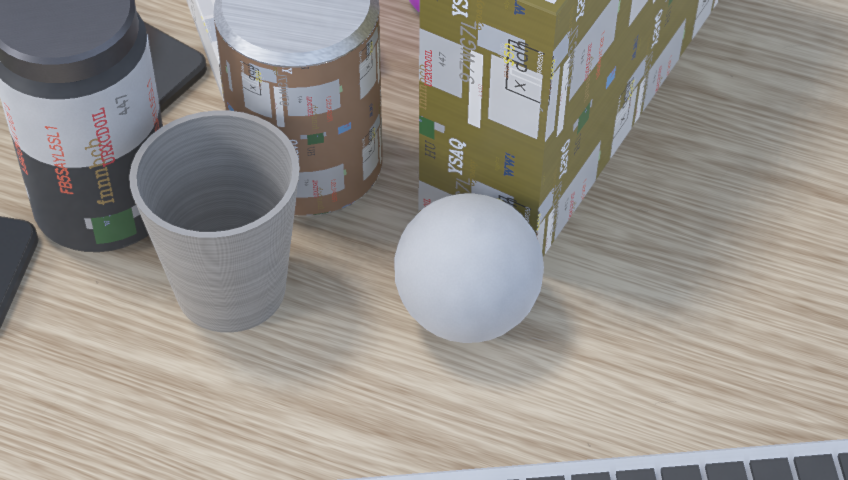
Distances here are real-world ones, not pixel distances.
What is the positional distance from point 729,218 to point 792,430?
0.121 meters

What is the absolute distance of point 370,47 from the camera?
0.735 m

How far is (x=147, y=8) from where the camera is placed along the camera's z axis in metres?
0.891

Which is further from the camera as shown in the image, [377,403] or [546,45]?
[377,403]

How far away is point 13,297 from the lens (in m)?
0.766

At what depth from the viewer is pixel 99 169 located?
73.5cm

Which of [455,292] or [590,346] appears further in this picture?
[590,346]

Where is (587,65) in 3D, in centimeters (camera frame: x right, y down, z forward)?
(7.1, -7.6, 71.9)

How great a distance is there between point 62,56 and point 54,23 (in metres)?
0.021

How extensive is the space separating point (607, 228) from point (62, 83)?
26.7 cm

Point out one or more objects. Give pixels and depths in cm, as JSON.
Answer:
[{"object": "ball", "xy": [468, 268], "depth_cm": 70.5}, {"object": "can", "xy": [310, 88], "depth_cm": 72.7}]

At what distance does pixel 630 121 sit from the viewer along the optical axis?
0.829 meters

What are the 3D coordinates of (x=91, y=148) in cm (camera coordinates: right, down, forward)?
(-14.5, -4.0, 72.3)

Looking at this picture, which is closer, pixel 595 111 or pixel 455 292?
pixel 455 292

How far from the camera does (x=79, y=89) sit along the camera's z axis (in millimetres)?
698

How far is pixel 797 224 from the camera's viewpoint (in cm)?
79.8

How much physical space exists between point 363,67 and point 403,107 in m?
0.110

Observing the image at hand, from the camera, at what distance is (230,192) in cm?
76.0
